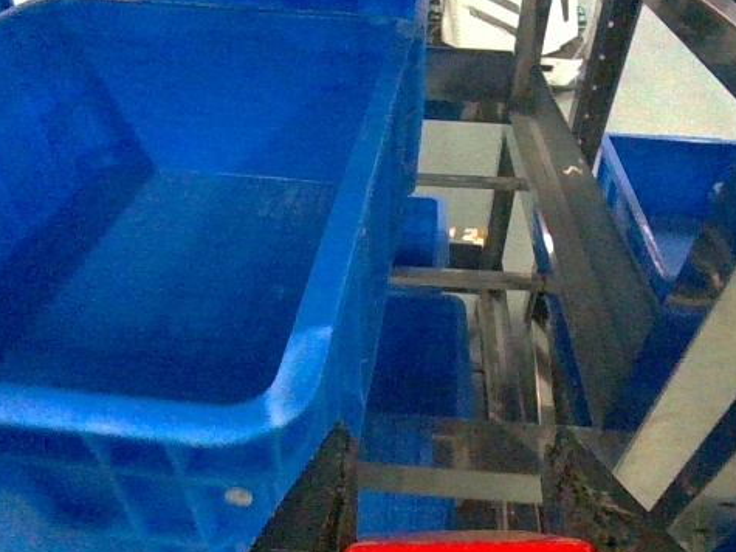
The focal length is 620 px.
Operator: Give me the range from the camera to the shelf at [569, 225].
Robot: Depth: 63.0 centimetres.
Operator: Give me the range from the camera to the big dark blue crate at [121, 225].
Robot: Depth: 56.6 centimetres.
Operator: Give me the range from the camera to the spot at [428, 335].
Robot: Depth: 91.6 centimetres.
Operator: Give me the range from the camera to the spot at [120, 527].
Robot: Depth: 23.7 centimetres.
Operator: Give me the range from the camera to the spot at [637, 5].
Robot: Depth: 83.2 centimetres.
